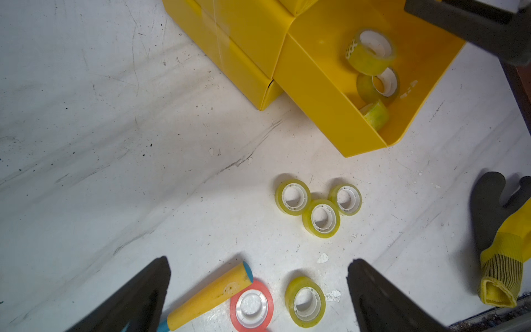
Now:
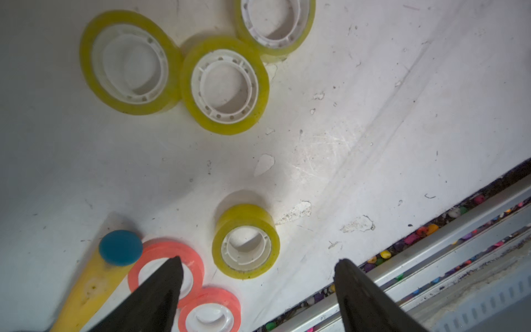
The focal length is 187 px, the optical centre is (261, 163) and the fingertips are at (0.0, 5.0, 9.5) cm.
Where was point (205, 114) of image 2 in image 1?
[312, 223]
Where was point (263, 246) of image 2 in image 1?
[313, 308]
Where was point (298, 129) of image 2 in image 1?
[343, 247]
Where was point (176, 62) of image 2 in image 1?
[309, 201]
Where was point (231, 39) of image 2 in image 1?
[330, 202]
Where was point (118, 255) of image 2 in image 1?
[249, 275]
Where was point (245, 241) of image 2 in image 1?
[300, 303]
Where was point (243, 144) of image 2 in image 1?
[316, 243]
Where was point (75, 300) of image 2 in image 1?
[214, 292]
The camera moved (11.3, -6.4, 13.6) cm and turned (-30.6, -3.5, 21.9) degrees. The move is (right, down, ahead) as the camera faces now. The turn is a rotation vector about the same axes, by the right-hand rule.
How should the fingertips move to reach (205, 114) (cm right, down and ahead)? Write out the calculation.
Same point in image 1: (312, 223)
Lens distortion: small
Without the rotation = (312, 223) rotated by (30.6, 3.5, -21.9) degrees = (324, 97)
Parallax in x = 324 - 205 = 119 px
Pixels from centre = 324 - 261 = 63 px
Depth = (focal length * move right - pixels from centre * move ahead) / parallax = (187 * 11.3 - 63 * 13.6) / 119 = (2113.1 - 856.8) / 119 = 1256.3 / 119 = 10.6 cm
Right of the camera: about -3.1 cm
Down from the camera: about -2.6 cm
From the fingertips = (right, down, depth) - fingertips = (-3.1, -2.6, 10.6) - (0.0, 5.0, 9.5) = (-3.1, -7.6, 1.1) cm
Between the fingers? no
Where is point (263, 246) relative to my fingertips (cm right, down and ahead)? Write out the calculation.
Same point in image 1: (313, 308)
Lens distortion: small, but non-square pixels can throw off triangulation
Depth by eye: about 14.2 cm
Right of the camera: about 0.2 cm
Down from the camera: about 5.9 cm
From the fingertips = (right, down, depth) - fingertips = (0.2, 5.9, 14.2) - (0.0, 5.0, 9.5) = (0.2, 0.9, 4.7) cm
Between the fingers? no
